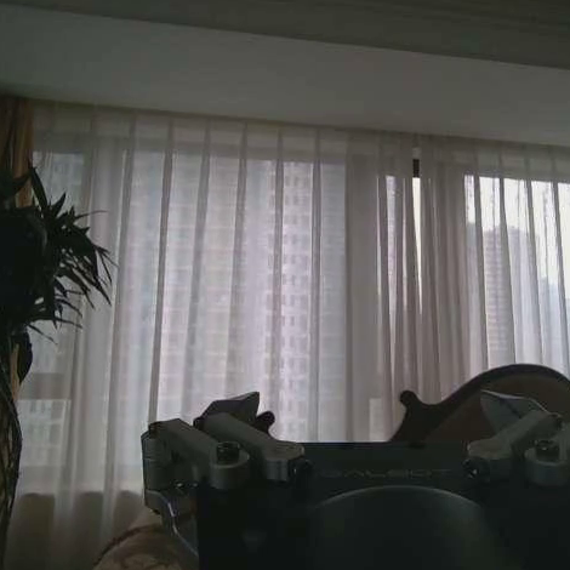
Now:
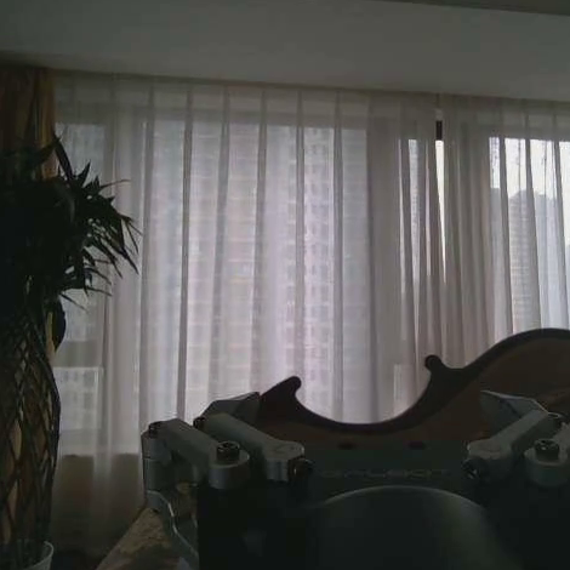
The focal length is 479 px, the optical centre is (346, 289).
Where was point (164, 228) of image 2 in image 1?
[140, 258]
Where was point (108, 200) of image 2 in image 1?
[83, 231]
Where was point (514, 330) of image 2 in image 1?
[489, 366]
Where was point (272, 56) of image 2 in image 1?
[253, 92]
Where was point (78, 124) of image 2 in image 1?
[56, 153]
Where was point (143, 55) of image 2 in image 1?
[125, 87]
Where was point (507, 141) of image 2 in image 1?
[482, 179]
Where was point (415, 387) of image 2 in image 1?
[390, 422]
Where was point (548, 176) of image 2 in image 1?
[521, 213]
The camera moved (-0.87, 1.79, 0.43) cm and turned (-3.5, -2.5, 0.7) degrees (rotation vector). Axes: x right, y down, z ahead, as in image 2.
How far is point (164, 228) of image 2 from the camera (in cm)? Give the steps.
Match in image 1: (140, 258)
Lens distortion: small
Corrected for the turn = (140, 258) rotated by (3.5, 2.5, -0.7) degrees = (163, 232)
Shift in y = 232 - 228 = 4 px, too small to triangulate
Estimated depth ≈ 229.2 cm
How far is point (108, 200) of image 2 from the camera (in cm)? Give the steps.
Match in image 1: (83, 231)
Lens distortion: small
Corrected for the turn = (83, 231) rotated by (3.5, 2.5, -0.7) degrees = (107, 206)
Shift in y = 206 - 200 = 6 px, too small to triangulate
Estimated depth ≈ 172.0 cm
